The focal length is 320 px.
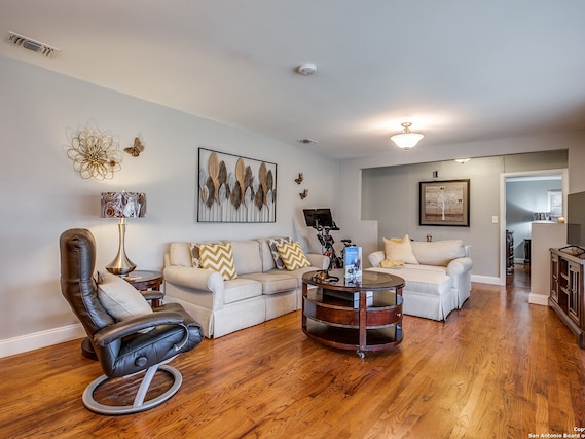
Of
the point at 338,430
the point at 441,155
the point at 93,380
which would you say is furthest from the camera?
the point at 441,155

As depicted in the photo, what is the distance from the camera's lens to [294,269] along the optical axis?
4.31 metres

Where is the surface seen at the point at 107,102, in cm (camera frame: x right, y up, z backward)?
(-182, 115, -314)

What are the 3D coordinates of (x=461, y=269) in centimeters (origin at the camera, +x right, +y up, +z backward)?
(208, -62, -402)

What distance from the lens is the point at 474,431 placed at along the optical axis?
175 cm

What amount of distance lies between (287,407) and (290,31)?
2379 millimetres

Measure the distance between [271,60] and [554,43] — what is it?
6.52 feet

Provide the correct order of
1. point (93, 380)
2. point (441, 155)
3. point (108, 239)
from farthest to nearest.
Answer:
point (441, 155) → point (108, 239) → point (93, 380)

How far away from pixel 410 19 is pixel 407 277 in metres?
2.83

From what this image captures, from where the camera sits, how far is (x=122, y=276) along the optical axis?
9.38 ft

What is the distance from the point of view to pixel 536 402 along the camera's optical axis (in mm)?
2016

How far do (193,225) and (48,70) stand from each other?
6.61 ft

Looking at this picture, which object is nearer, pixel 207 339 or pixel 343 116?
pixel 207 339

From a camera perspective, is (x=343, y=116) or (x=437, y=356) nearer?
(x=437, y=356)

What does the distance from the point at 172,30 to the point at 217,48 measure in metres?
0.33

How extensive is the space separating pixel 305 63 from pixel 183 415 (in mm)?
2576

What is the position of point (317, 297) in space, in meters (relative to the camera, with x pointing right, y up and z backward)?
(0.23, -0.74, -3.07)

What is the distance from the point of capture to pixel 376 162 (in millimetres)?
6130

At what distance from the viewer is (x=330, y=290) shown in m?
3.17

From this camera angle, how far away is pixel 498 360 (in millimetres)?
2629

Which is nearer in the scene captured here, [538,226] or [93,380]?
[93,380]

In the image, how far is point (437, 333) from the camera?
10.7ft

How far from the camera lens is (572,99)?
10.7 feet
